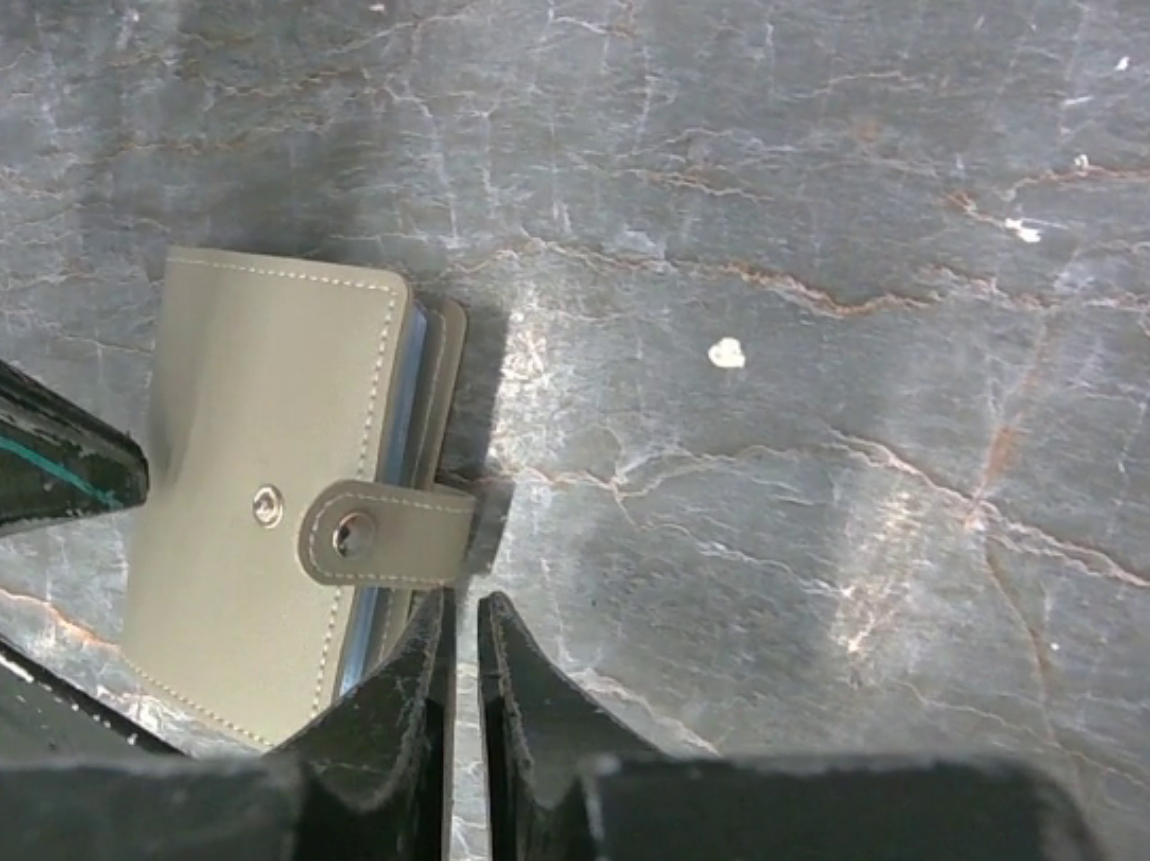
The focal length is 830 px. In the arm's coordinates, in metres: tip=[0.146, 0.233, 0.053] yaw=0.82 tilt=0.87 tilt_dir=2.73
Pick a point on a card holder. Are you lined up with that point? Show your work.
Card holder: at (279, 350)
Where the gripper would land if lowered vertically: (535, 575)
Offset right in the image ≈ -0.046 m
Offset up in the image ≈ 0.050 m
Image right, in the arm's axes = (cos(yaw), sin(yaw)) = (cos(0.82), sin(0.82)) = (0.682, 0.731)
Image up, in the arm's axes = (-sin(yaw), cos(yaw)) = (-0.731, 0.682)
Move = offset right × image right + offset up × image up = -0.046 × (0.682, 0.731) + 0.050 × (-0.731, 0.682) = (-0.068, 0.000) m
Goal = tip + move = (0.146, 0.233) + (-0.068, 0.000) = (0.078, 0.233) m
Length of the move = √((-0.068)² + 0.000²) = 0.068 m
Lined up (within 0.02 m)? 0.068 ≥ 0.02, so no
